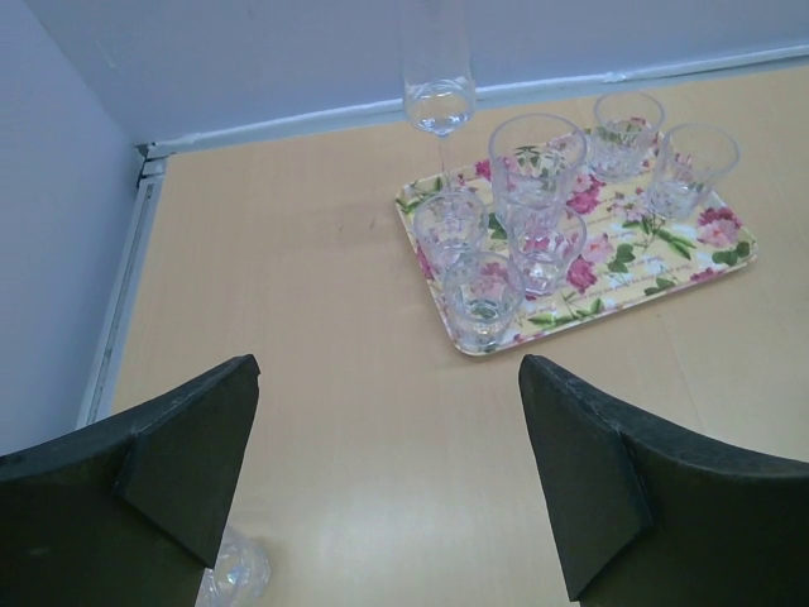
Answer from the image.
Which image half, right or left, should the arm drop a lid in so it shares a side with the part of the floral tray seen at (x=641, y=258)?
right
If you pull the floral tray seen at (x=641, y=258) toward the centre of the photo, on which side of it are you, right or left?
left
